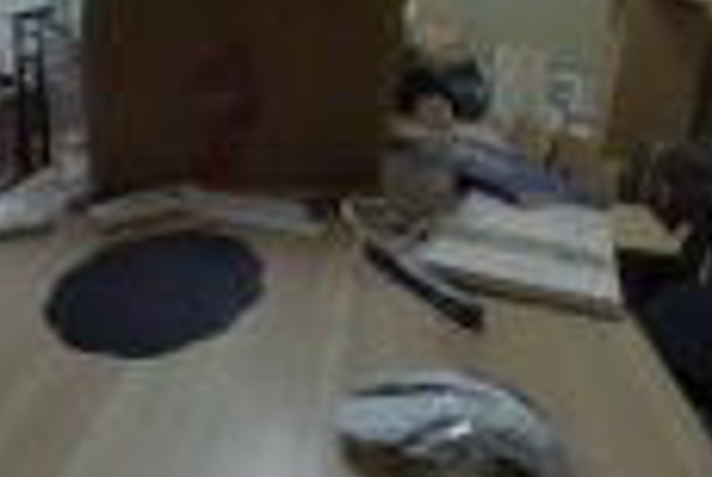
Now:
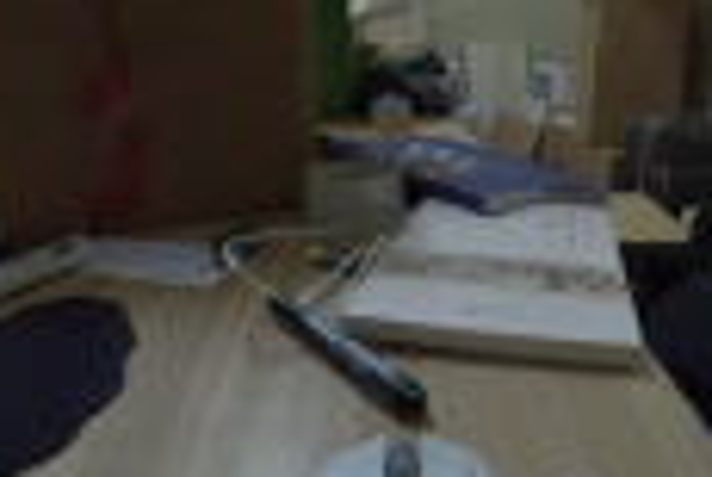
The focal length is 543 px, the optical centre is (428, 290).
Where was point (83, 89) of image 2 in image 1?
[202, 66]
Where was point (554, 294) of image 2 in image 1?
[565, 264]
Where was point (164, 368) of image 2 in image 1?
[293, 285]
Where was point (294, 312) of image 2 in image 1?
[388, 256]
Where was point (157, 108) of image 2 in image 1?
[266, 91]
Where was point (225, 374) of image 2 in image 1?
[342, 292]
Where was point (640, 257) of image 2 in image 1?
[636, 262]
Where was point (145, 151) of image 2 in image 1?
[250, 124]
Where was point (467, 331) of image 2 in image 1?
[509, 279]
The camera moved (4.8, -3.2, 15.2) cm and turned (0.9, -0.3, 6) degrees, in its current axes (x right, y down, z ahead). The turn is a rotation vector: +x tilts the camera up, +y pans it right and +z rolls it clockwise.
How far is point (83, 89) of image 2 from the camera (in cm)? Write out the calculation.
In image 1: (202, 66)
Lens distortion: too large to triangulate
Estimated depth ≈ 43.8 cm
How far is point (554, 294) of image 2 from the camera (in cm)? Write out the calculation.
In image 1: (565, 264)
Lens distortion: small
With the camera's turn undone = (565, 264) rotated by (-0.9, 0.3, -6) degrees = (565, 258)
Shift in y = 258 − 294 = -36 px
Pixels from centre = 258 − 290 = -32 px
Depth = (focal length × move down − pixels from centre × move ahead) ÷ shift = (543 × (-3.2) − (-32) × 15.2) ÷ (-36) = (-1737.6 − (-486.4)) ÷ (-36) = -1251.2 ÷ (-36) = 34.8 cm
